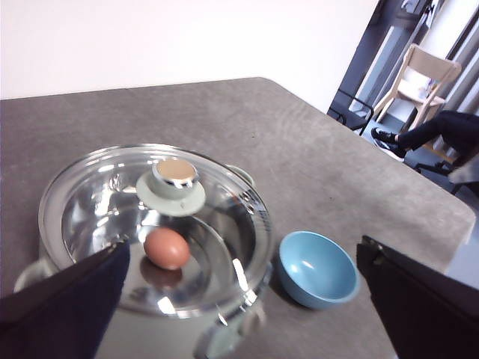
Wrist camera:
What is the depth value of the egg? 40.3 cm
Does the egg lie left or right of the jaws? Left
